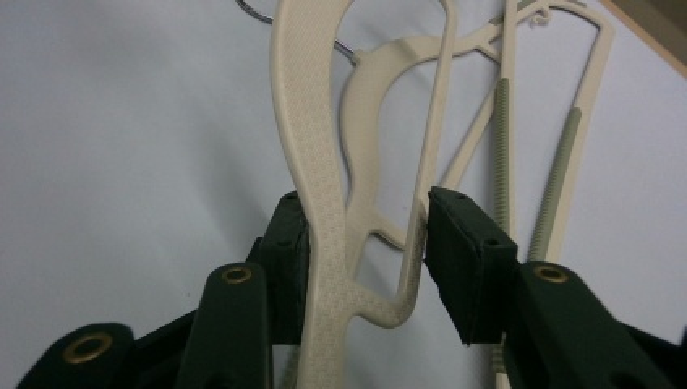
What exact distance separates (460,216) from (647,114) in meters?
0.250

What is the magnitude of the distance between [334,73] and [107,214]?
11.2 cm

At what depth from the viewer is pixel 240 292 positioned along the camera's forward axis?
6.1 cm

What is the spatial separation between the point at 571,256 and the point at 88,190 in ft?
0.639

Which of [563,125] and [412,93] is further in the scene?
[563,125]

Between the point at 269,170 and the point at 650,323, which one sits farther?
the point at 650,323

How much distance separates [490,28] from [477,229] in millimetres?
203

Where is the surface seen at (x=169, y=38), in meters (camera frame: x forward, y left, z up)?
(0.151, 0.075, 0.067)

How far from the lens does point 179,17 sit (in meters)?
0.158

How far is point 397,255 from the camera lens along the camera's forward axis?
0.134 metres

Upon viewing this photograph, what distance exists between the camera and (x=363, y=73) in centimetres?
17.3

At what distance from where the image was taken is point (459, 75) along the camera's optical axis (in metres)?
0.199

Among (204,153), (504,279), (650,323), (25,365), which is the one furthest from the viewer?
(650,323)

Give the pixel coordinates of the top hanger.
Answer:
(318, 185)

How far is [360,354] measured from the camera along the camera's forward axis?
0.373ft

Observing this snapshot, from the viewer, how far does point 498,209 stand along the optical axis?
0.523 feet

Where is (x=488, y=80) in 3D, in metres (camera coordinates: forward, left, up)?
(0.205, -0.085, 0.067)

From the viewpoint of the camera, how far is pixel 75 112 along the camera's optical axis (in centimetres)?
12.4
